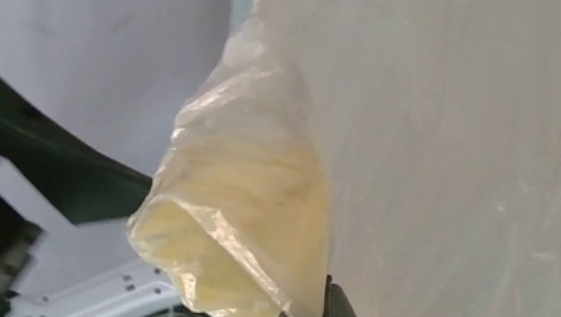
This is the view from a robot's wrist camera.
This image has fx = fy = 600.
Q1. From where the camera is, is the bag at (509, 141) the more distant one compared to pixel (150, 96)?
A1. No

